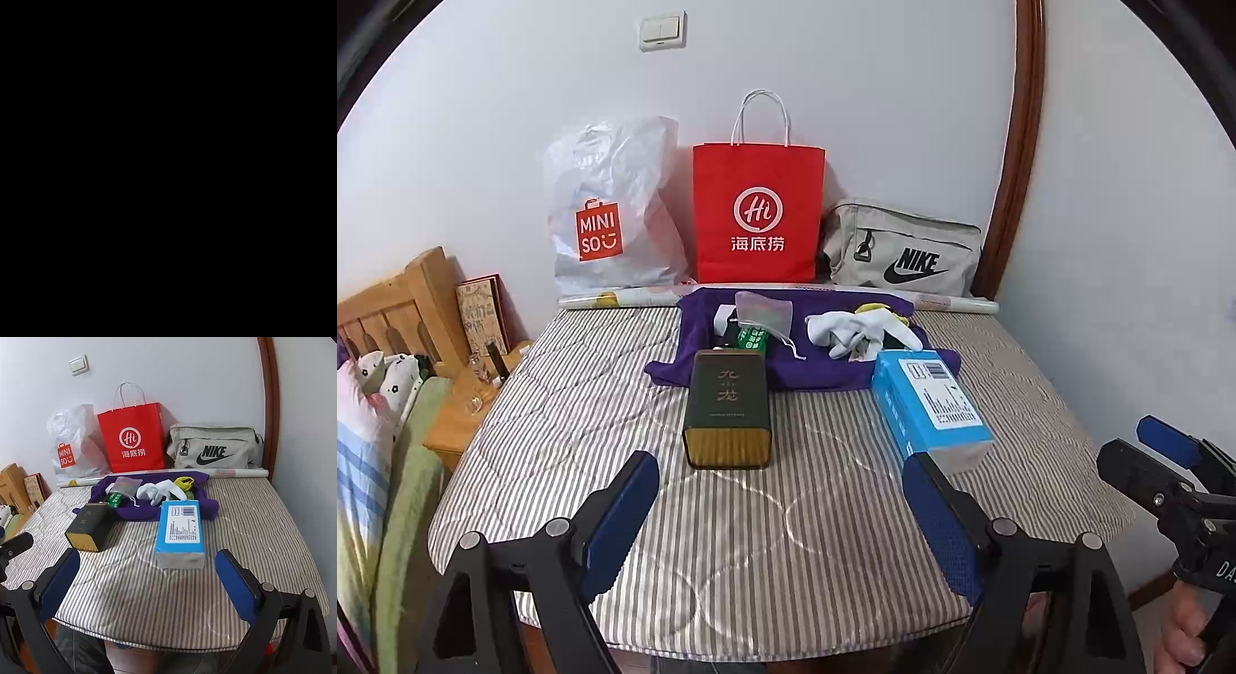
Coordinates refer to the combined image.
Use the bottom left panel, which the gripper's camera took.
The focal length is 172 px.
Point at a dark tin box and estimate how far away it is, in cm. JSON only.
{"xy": [92, 528], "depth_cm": 36.5}
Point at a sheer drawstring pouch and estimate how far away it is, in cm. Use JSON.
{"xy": [125, 485], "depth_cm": 54.6}
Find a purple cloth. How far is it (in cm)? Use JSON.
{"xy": [141, 512], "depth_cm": 44.1}
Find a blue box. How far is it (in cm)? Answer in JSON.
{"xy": [180, 532], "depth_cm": 32.0}
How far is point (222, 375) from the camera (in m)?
0.503
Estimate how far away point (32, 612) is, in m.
0.049
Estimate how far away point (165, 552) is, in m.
0.291
